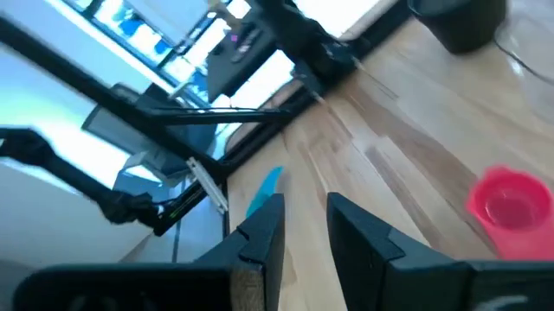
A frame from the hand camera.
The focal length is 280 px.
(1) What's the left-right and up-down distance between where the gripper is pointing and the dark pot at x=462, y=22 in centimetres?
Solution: Shift 23.3cm right and 9.4cm up.
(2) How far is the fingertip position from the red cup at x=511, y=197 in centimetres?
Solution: That's about 27.4cm.
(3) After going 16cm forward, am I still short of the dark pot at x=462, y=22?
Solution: Yep
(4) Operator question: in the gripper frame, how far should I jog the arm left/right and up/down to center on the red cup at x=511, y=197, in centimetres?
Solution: The gripper should go 21.6cm right and 8.0cm down.
